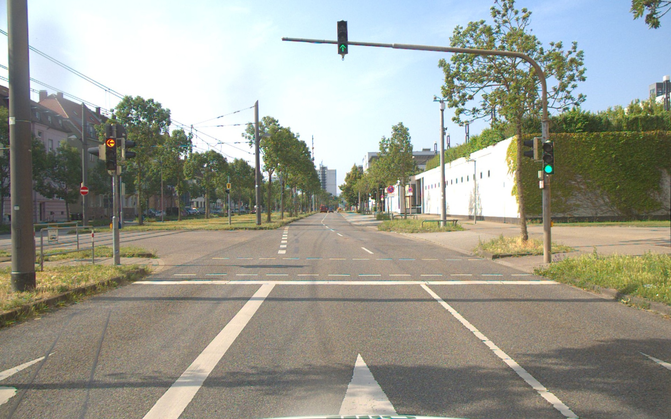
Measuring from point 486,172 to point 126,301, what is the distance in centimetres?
4036

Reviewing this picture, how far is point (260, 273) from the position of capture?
1319 centimetres

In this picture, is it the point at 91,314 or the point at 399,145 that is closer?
the point at 91,314

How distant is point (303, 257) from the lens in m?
17.7

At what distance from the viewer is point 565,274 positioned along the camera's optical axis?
38.7 ft

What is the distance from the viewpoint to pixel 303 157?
59679 millimetres

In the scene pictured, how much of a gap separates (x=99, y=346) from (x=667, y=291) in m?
8.13

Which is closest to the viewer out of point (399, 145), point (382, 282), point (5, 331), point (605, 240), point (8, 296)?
point (5, 331)

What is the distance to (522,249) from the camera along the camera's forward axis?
17730mm

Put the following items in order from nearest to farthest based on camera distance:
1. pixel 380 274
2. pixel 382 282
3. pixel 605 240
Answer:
pixel 382 282 → pixel 380 274 → pixel 605 240

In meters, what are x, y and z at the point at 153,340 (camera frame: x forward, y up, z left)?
(6.51, -1.49, 2.17)

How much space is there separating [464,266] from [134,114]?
1658 inches

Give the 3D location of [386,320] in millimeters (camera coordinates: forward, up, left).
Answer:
(7706, -1493, -623)

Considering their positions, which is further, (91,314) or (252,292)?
(252,292)

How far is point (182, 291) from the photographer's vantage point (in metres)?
10.4

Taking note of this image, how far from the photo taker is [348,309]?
8.57 meters

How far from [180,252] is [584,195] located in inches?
1147

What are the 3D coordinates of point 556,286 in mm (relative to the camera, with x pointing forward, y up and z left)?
(11026, -1506, -4205)

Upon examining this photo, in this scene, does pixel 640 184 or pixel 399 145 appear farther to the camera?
pixel 399 145

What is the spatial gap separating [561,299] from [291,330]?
4964 mm

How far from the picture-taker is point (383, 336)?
682 cm

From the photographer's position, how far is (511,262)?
52.7 feet

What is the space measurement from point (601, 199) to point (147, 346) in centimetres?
3772
